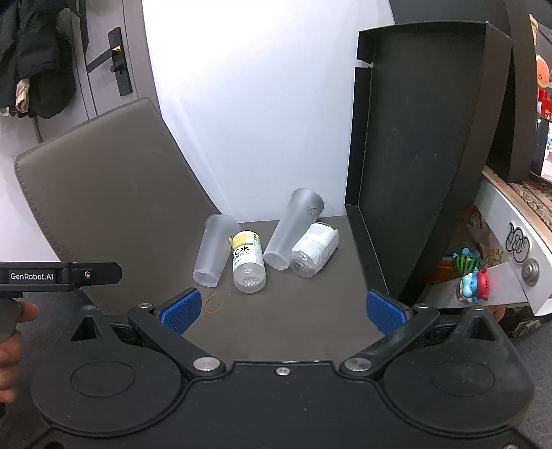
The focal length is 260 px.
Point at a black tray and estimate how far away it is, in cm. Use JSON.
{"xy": [421, 145], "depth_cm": 26.4}
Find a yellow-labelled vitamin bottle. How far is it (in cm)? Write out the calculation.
Position in the image: (247, 261)
Opposite edges: (232, 264), (263, 259)
Size in pixels = sqrt((263 - 232)^2 + (264 - 259)^2) = 31 px
Actual size: about 5.7 cm
Distance = focal length * actual size / size in pixels = 260 * 5.7 / 31 = 47.8 cm
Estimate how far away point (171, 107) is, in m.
0.52
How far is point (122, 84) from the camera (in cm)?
48.0
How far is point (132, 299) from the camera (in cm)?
37.5
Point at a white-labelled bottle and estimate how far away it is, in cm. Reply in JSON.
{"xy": [315, 250], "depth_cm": 45.3}
